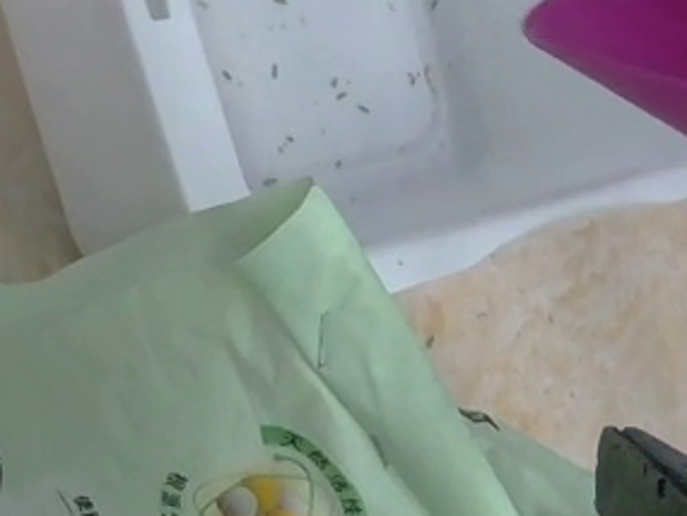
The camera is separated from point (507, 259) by 57 cm.
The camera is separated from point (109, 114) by 32 cm.
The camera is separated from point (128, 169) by 32 cm.
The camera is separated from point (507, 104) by 56 cm.
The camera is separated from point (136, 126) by 29 cm.
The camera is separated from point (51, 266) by 41 cm.
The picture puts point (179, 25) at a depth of 29 cm.
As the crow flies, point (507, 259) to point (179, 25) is 32 cm.
